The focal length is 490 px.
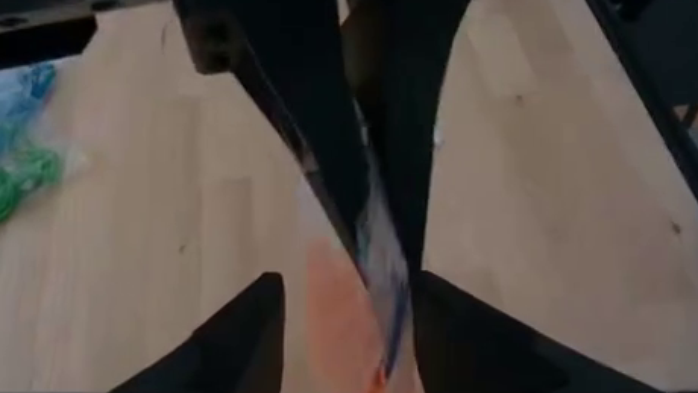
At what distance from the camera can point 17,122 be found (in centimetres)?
42.8

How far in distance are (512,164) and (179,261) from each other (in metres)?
0.277

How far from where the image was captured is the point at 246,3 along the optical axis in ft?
0.306

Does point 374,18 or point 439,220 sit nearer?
point 374,18

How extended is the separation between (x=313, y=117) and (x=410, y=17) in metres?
0.029

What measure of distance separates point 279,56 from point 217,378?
0.064 metres

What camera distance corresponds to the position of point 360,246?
11.5cm

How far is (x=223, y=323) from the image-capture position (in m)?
0.077

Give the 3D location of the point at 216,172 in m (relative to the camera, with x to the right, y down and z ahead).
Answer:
(-0.115, -0.021, 0.416)

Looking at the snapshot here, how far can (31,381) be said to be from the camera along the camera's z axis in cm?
33.3

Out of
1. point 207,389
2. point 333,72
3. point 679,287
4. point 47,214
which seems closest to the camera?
point 207,389

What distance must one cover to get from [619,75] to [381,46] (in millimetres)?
418

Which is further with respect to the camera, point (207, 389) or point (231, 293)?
point (231, 293)

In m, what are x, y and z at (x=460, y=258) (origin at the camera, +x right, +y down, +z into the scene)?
(0.081, 0.046, 0.371)

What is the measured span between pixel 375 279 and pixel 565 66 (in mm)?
411

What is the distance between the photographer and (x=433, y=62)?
0.111 m

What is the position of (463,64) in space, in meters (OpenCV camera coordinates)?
(0.103, -0.121, 0.463)

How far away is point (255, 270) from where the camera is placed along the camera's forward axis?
37.0 cm

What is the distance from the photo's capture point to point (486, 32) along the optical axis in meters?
0.482

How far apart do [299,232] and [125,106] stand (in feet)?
0.728

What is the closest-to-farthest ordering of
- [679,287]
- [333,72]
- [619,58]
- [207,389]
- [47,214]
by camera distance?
1. [207,389]
2. [333,72]
3. [679,287]
4. [47,214]
5. [619,58]

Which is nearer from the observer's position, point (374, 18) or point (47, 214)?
point (374, 18)

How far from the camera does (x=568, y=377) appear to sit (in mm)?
64
